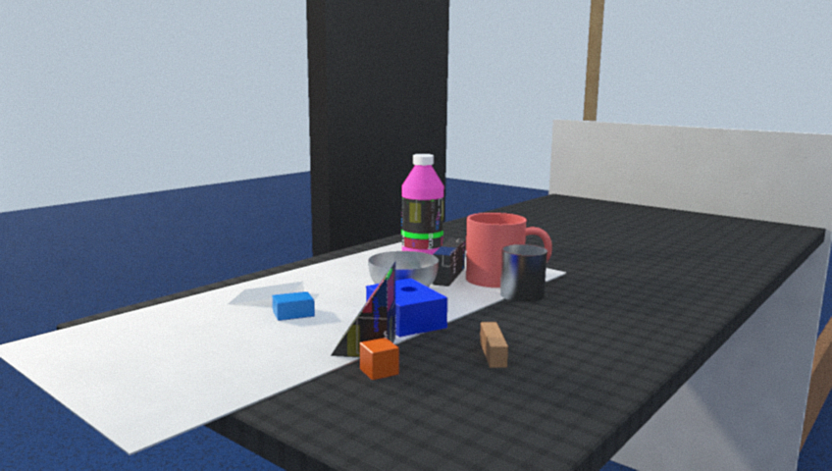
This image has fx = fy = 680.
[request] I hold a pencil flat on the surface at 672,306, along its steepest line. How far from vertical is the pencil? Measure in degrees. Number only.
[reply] 90
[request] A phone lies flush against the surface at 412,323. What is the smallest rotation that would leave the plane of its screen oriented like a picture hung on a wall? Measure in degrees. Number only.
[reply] 0
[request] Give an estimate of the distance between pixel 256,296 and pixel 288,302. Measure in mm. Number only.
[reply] 85
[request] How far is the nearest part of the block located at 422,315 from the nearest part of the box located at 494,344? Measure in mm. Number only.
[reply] 51
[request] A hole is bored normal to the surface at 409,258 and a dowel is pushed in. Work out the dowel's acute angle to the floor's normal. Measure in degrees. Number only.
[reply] 84
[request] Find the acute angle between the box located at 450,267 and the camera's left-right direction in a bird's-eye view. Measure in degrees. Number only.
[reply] 73
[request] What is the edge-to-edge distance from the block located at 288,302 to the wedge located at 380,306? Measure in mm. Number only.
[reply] 67
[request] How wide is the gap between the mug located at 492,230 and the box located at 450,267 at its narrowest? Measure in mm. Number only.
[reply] 11
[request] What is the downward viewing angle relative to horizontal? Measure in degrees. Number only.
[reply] 13
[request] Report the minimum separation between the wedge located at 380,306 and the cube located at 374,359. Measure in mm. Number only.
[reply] 7
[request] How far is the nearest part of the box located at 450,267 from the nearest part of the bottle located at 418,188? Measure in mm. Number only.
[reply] 55
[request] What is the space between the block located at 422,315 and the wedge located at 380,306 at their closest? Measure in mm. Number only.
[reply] 4
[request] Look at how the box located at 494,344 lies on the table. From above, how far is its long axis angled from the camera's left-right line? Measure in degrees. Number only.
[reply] 87
